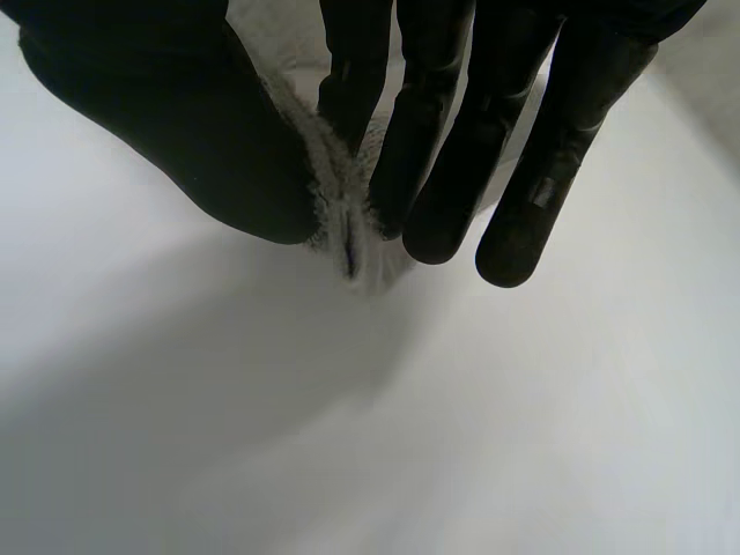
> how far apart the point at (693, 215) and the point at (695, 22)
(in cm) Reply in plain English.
A straight line from the point at (693, 215) to the point at (695, 22) would be 26.9 cm long.
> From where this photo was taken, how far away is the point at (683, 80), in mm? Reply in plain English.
From where the picture was taken, the point at (683, 80) is about 573 mm away.
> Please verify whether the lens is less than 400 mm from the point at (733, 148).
No.
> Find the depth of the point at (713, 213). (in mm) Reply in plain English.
The distance from the camera to the point at (713, 213) is 487 mm.
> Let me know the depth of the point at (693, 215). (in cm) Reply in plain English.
The point at (693, 215) has a depth from the camera of 45.9 cm.
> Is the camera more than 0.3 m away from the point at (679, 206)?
Yes.
